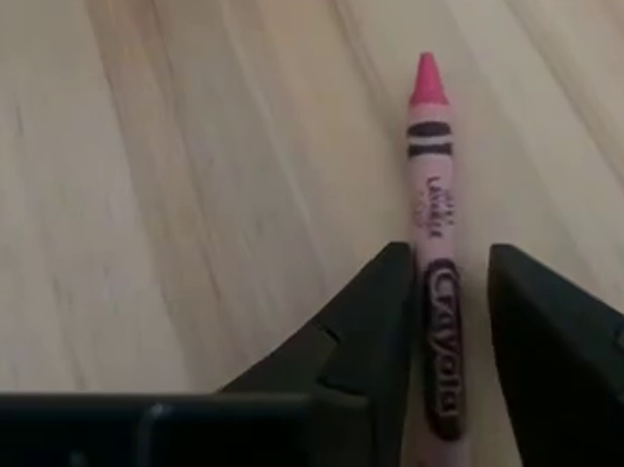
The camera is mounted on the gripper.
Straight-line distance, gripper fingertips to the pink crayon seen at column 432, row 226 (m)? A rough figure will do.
about 0.01 m

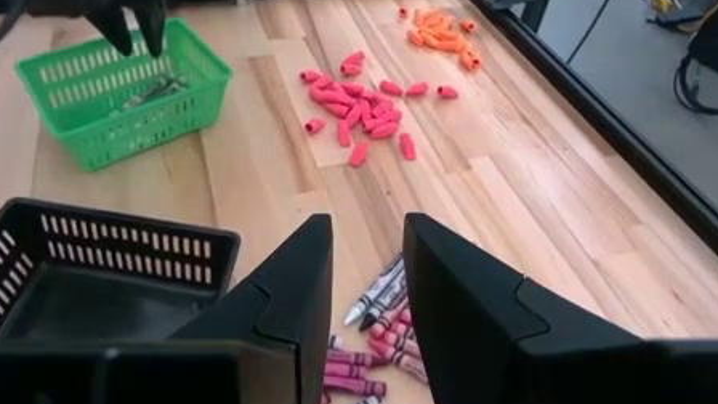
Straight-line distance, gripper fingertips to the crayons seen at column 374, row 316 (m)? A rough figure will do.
about 0.26 m

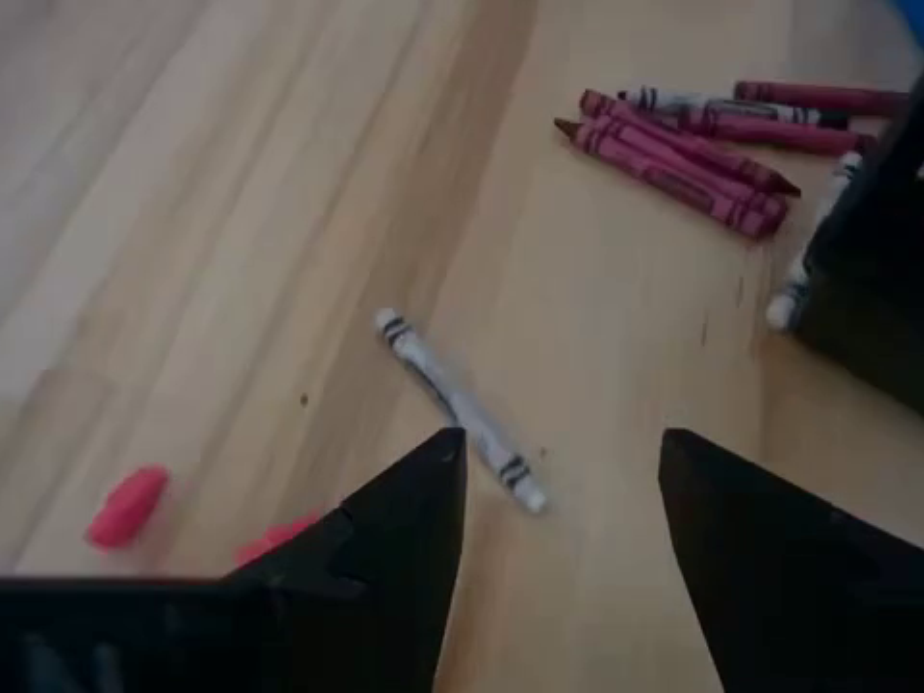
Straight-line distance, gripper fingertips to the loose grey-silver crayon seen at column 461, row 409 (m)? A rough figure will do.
about 0.09 m

